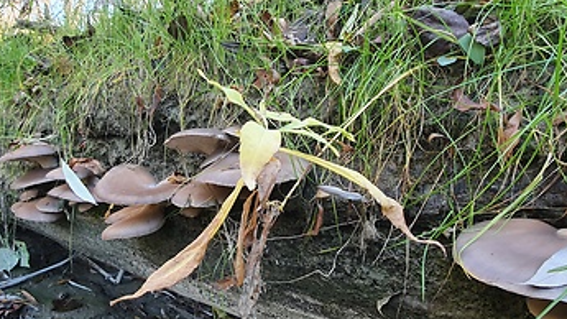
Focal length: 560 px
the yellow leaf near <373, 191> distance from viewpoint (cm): 34.1
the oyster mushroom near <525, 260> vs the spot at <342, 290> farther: spot at <342, 290>
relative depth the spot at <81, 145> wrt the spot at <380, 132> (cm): 27.7
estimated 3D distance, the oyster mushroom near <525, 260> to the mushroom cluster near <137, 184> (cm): 37.2
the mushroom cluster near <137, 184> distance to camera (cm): 58.2
